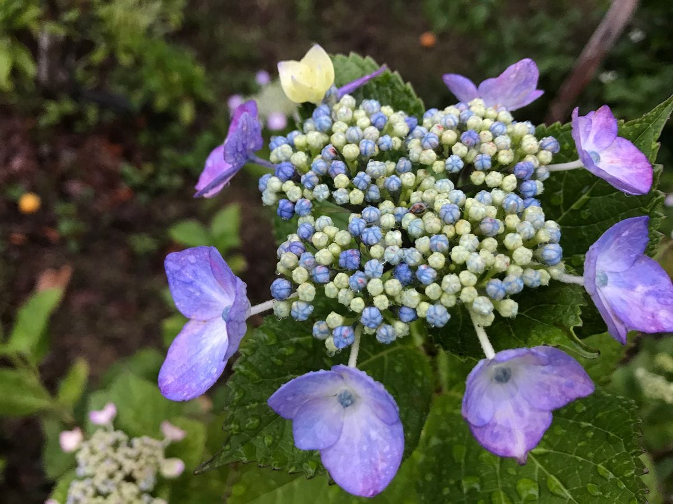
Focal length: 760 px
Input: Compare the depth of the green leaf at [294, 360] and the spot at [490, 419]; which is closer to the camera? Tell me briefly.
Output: The spot at [490, 419].
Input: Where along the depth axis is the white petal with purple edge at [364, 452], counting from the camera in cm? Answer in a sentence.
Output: It's roughly 14.2cm from the lens.
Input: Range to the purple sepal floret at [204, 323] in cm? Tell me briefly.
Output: 15.6cm.
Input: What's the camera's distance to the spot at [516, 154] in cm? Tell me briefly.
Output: 16.0cm or so.
